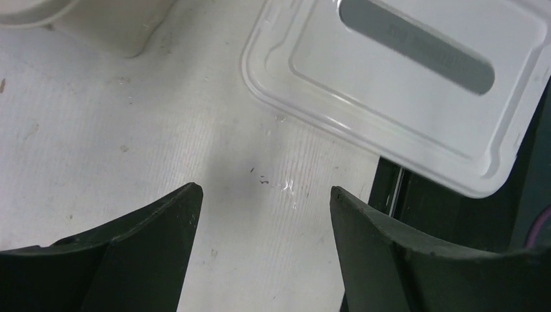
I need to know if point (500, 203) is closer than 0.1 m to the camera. no
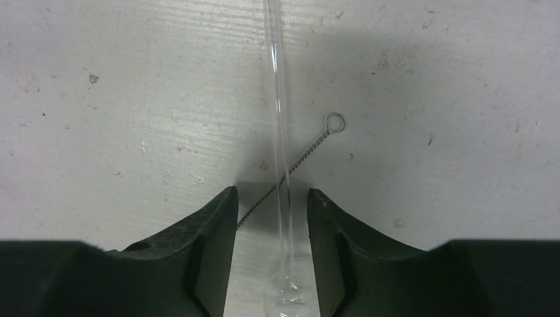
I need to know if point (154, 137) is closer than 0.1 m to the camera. no
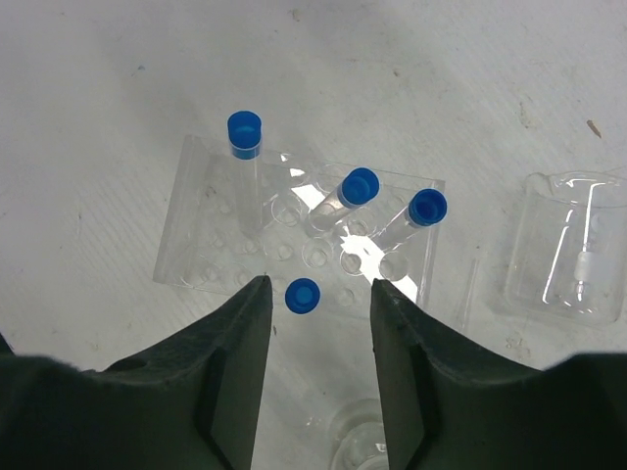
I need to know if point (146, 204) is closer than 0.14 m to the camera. no
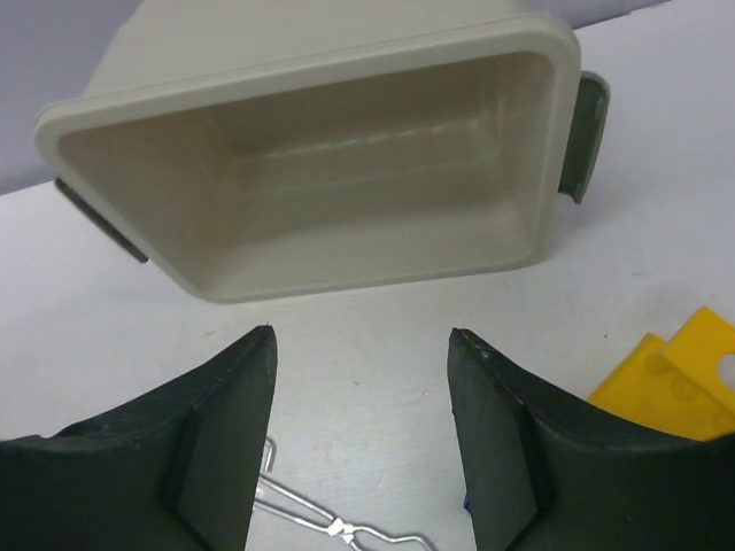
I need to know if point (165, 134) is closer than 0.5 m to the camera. yes
